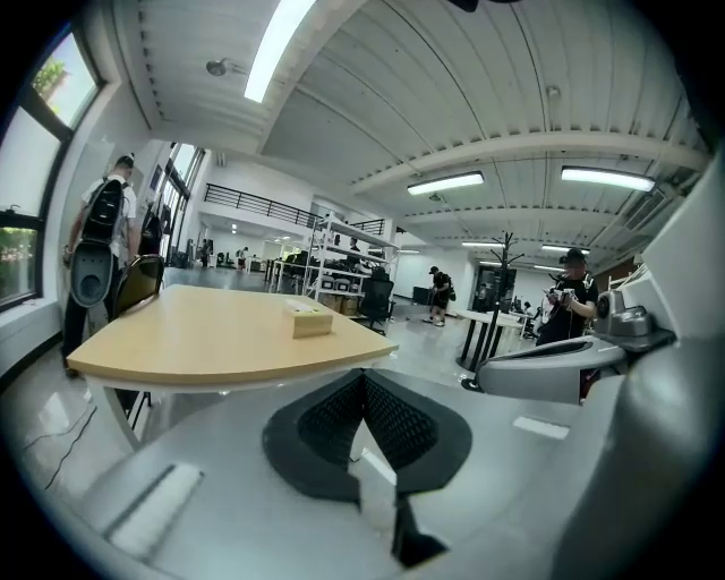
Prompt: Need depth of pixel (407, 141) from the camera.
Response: about 1.77 m

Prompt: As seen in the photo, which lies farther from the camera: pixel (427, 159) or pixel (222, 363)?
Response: pixel (427, 159)

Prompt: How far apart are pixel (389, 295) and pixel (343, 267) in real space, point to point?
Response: about 0.99 m

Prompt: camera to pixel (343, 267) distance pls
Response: about 3.18 m

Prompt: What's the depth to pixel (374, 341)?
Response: about 0.66 m

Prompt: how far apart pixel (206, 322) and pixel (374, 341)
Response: about 0.64 m

